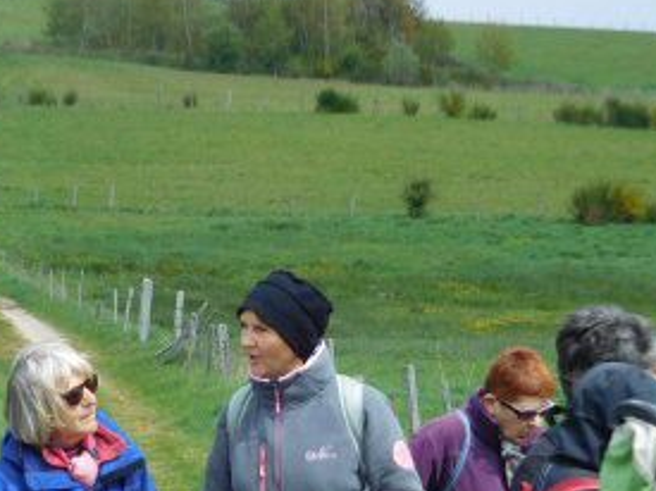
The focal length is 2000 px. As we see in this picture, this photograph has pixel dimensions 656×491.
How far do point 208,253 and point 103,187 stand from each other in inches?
805

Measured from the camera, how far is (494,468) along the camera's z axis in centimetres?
702

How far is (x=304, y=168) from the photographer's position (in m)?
79.1

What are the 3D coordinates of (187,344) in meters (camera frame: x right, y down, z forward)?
(-1.73, 1.21, 24.43)

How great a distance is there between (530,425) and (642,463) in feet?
9.86

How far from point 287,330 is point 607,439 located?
3.83ft

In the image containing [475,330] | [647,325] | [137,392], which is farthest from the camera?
[475,330]

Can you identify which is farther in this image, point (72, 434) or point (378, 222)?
point (378, 222)

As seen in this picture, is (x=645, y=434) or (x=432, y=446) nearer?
(x=645, y=434)

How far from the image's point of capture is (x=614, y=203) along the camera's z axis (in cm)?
6703

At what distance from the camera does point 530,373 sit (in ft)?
21.8

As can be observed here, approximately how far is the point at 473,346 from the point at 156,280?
1188cm

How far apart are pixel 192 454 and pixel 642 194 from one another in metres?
52.9

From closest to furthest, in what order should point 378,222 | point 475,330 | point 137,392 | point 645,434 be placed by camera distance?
point 645,434
point 137,392
point 475,330
point 378,222

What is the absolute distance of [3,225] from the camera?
5686 cm

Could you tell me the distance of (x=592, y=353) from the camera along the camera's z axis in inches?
223

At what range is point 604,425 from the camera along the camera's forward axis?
5260 millimetres

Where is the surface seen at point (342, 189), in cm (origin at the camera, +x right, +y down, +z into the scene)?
(53, -207, 7420)

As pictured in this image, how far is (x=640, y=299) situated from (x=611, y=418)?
39.4 metres

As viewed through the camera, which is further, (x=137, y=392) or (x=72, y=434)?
(x=137, y=392)

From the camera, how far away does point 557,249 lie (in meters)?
56.1

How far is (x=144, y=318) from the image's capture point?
2735 centimetres

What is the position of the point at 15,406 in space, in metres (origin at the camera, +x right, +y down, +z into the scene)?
(-0.97, 0.50, 6.16)
